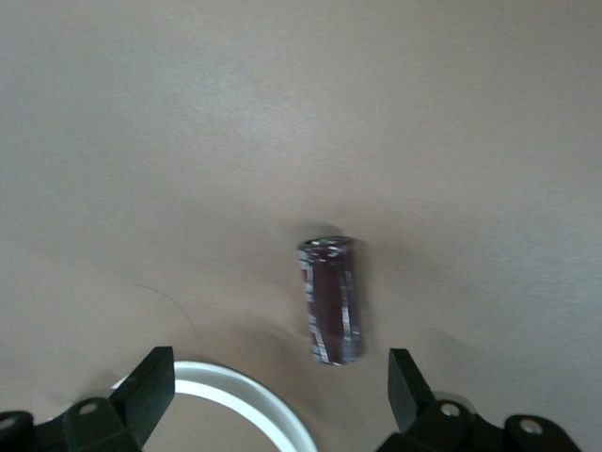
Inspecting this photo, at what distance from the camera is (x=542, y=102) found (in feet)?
0.589

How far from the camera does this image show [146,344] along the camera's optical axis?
229 mm

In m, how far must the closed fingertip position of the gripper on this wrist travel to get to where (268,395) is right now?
0.063

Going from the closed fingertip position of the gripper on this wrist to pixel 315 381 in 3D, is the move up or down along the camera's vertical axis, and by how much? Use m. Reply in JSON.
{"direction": "down", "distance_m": 0.028}

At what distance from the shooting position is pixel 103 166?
218 mm

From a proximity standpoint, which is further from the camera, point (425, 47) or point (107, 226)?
point (107, 226)

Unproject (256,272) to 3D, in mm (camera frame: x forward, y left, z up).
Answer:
(213, 28, -25)

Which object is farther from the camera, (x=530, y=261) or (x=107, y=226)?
(x=107, y=226)

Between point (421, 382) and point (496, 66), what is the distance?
156 mm

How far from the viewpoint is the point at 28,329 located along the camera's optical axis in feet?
0.792

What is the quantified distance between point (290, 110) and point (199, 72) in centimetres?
5.6

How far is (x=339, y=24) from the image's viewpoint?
0.189 metres

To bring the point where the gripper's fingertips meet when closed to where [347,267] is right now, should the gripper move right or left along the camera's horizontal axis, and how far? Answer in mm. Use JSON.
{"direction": "right", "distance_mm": 32}

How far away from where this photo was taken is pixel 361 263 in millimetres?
203

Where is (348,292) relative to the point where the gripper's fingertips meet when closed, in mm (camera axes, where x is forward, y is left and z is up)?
(19, -33, 31)

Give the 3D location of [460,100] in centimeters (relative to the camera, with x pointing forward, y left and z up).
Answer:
(18.5, -8.0, 6.6)

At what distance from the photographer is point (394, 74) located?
0.188 metres

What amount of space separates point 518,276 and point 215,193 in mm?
172

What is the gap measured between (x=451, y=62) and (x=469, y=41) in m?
0.013

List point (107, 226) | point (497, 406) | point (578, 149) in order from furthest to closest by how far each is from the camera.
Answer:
1. point (107, 226)
2. point (497, 406)
3. point (578, 149)

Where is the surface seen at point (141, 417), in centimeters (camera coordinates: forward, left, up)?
(12.2, 5.5, -6.3)

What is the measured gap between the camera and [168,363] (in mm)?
146

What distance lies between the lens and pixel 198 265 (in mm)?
217

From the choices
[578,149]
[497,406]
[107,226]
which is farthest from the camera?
[107,226]

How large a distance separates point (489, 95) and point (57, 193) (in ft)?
0.835

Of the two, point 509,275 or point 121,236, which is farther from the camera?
point 121,236

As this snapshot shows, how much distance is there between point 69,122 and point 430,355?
9.93 inches
